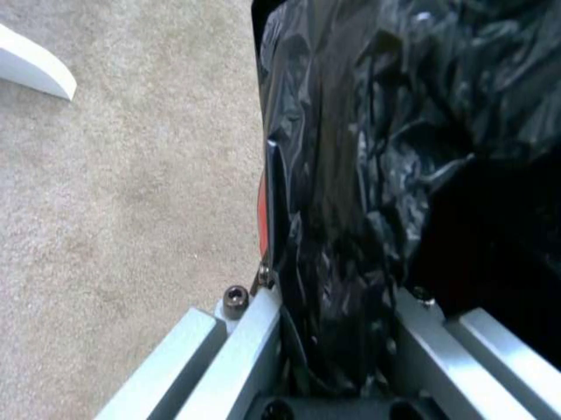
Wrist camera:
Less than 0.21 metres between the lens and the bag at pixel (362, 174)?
Yes.
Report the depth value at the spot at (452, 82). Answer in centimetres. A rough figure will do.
Approximately 9 centimetres.
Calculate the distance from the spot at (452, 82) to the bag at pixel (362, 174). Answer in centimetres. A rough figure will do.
Approximately 4 centimetres.
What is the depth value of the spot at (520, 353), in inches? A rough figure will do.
Approximately 4 inches.
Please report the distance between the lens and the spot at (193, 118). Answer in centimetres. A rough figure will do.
Approximately 48 centimetres.
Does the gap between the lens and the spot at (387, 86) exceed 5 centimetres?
Yes.
